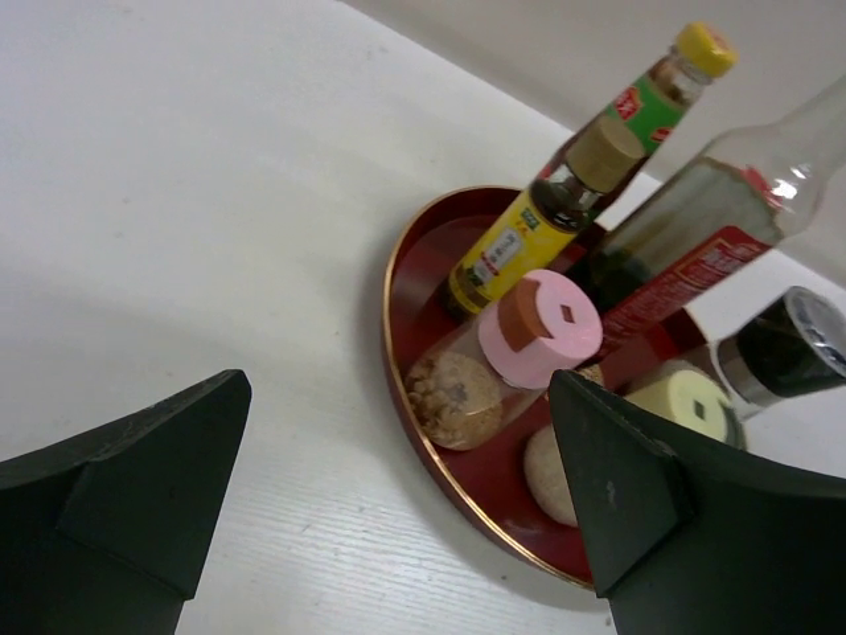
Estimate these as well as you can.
The left/right displacement of the yellow bottle at 550,211 relative to the tool tip is 3.0 inches right.
Along where the gripper points, the separation between its tips and the tray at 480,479 is 1.5 inches.
To grasp the tray, the jaws have to slide right.
The fingertips would come level with the pink-capped bottle at 477,380 after a forward move of 2.2 inches.
The side-to-side move that centers the gripper on the pink-capped bottle at 477,380 is 1.4 inches right.
